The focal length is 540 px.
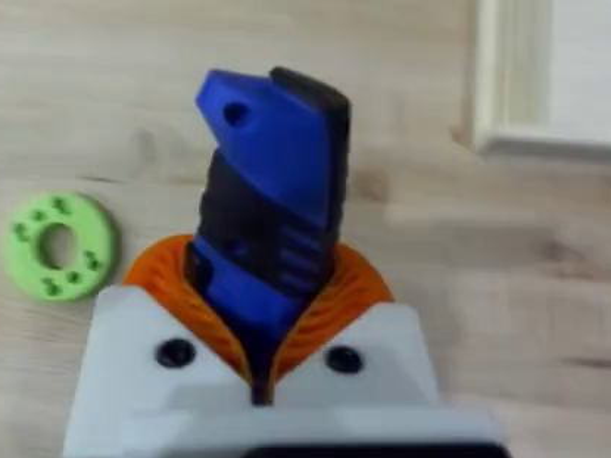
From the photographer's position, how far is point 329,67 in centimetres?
44.3

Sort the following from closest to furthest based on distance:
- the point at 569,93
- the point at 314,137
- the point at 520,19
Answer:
1. the point at 314,137
2. the point at 569,93
3. the point at 520,19

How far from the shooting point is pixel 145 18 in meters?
0.443

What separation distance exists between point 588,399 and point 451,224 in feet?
0.522

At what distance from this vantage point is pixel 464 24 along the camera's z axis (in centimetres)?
44.7

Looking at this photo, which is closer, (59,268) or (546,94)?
(546,94)

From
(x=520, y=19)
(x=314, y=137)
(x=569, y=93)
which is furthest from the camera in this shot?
(x=520, y=19)

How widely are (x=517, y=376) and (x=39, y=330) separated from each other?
0.376 meters

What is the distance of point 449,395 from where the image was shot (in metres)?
0.424

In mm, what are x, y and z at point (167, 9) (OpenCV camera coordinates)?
(-118, -188, 444)

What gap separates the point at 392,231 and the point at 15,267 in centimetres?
30.1

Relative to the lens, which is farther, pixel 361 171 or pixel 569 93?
pixel 361 171

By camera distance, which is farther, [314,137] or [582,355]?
[582,355]

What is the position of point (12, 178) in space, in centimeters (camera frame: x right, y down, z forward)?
(-24.9, -4.2, 43.3)

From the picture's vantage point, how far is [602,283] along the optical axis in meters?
0.433

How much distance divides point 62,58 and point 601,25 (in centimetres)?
41.6

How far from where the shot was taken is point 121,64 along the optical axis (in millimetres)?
441

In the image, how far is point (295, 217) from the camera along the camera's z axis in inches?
5.74

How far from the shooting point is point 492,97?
0.429m

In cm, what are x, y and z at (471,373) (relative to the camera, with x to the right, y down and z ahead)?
(12.3, 10.8, 42.6)

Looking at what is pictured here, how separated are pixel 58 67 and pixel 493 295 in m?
0.403

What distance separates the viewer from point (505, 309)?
0.431m

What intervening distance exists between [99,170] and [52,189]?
0.043 meters
